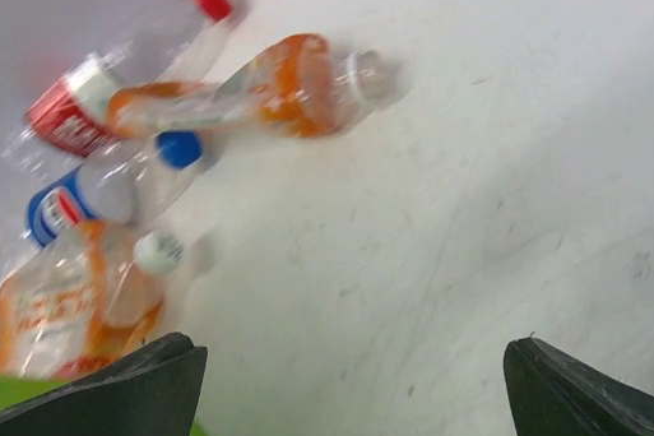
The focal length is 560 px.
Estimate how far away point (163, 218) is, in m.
0.452
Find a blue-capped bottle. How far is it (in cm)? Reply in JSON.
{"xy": [102, 191], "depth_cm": 42.6}
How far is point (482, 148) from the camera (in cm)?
30.4
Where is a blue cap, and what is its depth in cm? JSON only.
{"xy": [177, 143], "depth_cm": 40.7}
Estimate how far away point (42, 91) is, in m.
0.457
